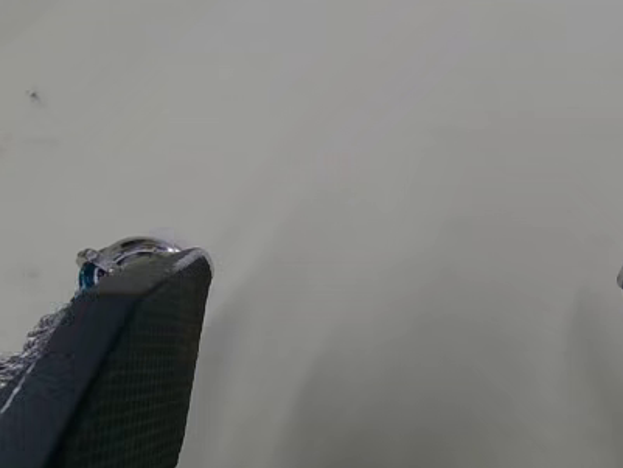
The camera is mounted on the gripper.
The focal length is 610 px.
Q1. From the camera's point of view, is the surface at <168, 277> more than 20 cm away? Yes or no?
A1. No

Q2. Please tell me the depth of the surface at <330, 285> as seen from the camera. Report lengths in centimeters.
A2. 13.3 cm

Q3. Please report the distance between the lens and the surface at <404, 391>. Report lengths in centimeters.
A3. 11.7 cm

